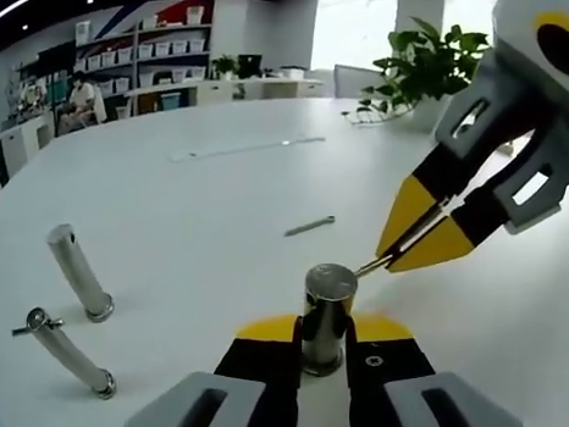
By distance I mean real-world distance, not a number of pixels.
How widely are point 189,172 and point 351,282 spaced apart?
302 millimetres

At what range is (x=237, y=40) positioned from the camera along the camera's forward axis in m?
4.44

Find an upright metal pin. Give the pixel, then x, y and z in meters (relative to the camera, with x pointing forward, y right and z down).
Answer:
(329, 290), at (0.093, 0.016, 0.029)

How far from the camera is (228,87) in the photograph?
259.0cm

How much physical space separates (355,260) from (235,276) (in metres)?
0.09

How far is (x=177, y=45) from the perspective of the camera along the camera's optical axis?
3.88 metres

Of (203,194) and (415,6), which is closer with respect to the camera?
(203,194)

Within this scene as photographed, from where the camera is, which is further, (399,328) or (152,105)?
(152,105)

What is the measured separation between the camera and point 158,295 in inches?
6.29

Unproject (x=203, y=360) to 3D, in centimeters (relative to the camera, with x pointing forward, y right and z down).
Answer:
(12.3, -4.7, 8.1)

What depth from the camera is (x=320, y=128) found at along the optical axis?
56.9cm

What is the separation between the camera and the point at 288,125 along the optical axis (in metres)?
0.59

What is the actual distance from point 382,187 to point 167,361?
0.29 meters

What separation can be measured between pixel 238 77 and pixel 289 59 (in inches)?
74.36

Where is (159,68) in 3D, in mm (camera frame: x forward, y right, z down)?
(3975, -2492, -2686)

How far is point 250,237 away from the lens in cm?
22.0

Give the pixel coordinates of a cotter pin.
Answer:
(32,325)

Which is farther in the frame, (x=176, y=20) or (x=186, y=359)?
(x=176, y=20)

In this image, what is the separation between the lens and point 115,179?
0.32 meters
